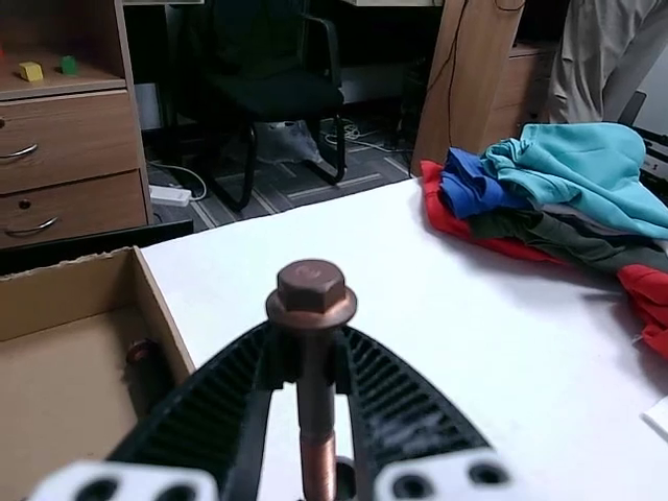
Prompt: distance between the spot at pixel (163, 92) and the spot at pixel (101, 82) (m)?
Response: 1.08

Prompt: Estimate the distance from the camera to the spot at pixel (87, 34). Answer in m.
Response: 1.16

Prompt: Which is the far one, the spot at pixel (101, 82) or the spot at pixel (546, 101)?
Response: spot at pixel (546, 101)

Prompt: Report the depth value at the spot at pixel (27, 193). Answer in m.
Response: 1.07

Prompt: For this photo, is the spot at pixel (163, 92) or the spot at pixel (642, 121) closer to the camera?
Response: spot at pixel (163, 92)

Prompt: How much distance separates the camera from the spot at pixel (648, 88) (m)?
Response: 2.72

